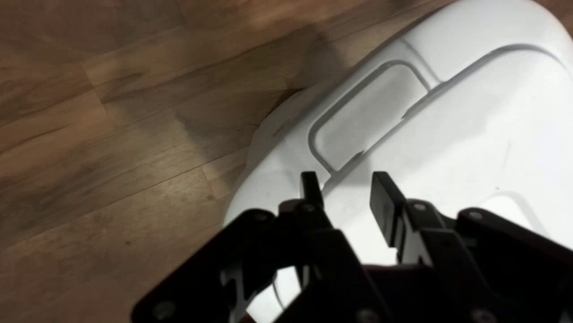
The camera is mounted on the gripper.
<question>Which one's further back, the surface at column 519, row 197 or the surface at column 148, row 199?</question>
<answer>The surface at column 148, row 199.</answer>
<question>From the camera, how far is the surface at column 199, row 72?</question>
<answer>About 78.7 cm.</answer>
<question>Estimate the camera's range to the surface at column 97, row 291.</question>
<answer>About 82.9 cm.</answer>
<question>Which is nearer to the camera, would you say: the surface at column 66, row 189 or the surface at column 273, row 152?</question>
<answer>The surface at column 273, row 152.</answer>
